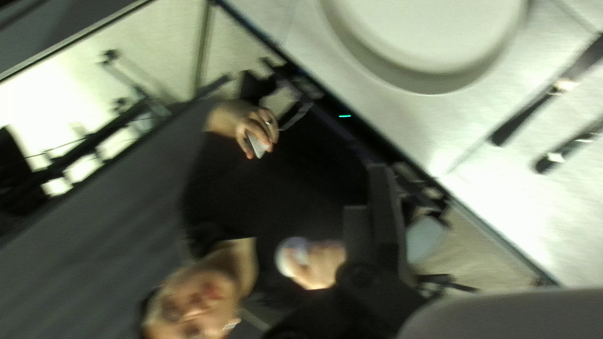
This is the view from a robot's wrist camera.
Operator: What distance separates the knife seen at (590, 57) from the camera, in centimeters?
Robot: 42.7 cm
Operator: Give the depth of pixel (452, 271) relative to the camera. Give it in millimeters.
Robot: 2480 mm
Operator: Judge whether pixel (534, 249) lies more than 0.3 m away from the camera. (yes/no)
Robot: Yes
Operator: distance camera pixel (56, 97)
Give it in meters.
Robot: 2.983 m
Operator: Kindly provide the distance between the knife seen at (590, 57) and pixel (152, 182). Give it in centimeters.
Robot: 96.9 cm
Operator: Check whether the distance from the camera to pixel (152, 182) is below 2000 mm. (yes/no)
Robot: Yes
